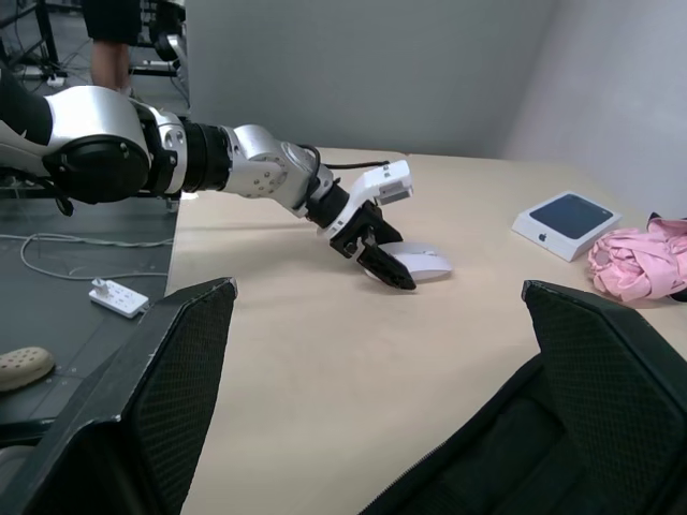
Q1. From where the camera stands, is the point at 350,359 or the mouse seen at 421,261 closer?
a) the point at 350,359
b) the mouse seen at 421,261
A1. a

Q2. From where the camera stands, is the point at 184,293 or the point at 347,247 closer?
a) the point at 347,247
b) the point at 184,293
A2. b

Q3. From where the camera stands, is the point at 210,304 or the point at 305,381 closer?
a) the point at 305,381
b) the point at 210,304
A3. b

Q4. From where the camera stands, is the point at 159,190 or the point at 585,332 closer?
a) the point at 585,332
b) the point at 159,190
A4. a

